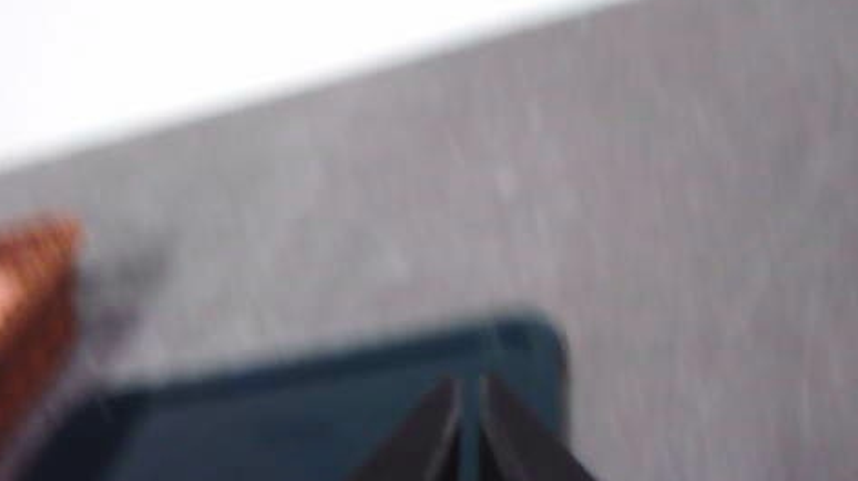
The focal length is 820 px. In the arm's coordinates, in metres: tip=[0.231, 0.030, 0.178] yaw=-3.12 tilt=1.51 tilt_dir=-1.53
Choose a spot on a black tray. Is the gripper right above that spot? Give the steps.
Black tray: at (234, 480)
Spot straight below the gripper: below the image
Gap right in the image: about -0.153 m
Gap up in the image: about 0.168 m
Image right, in the arm's axes = (cos(yaw), sin(yaw)) = (cos(-3.12), sin(-3.12)) = (-1.000, -0.022)
Image up, in the arm's axes = (-sin(yaw), cos(yaw)) = (0.022, -1.000)
Move = gap right * image right + gap up * image up = -0.153 * (-1.000, -0.022) + 0.168 * (0.022, -1.000) = (0.157, -0.165) m
Goal = tip + move = (0.231, 0.030) + (0.157, -0.165) = (0.388, -0.135) m
Distance to move = sqrt(0.157^2 + (-0.165)^2) = 0.228 m
Lined up (within 0.02 m)? 0.228 >= 0.02, so no
